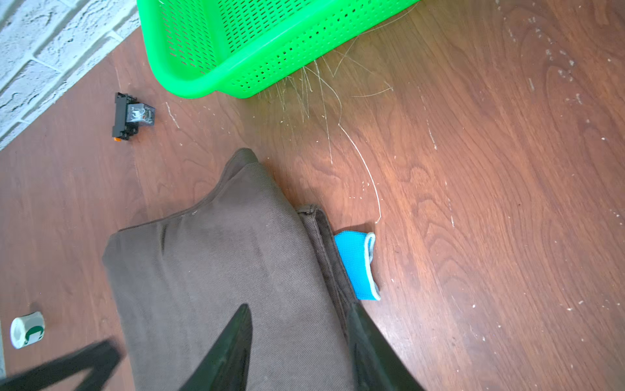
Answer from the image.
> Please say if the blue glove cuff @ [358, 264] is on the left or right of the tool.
Right.
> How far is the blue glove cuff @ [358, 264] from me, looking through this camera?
23.2 cm.
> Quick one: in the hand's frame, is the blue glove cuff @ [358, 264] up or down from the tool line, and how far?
Down 8.2 cm.
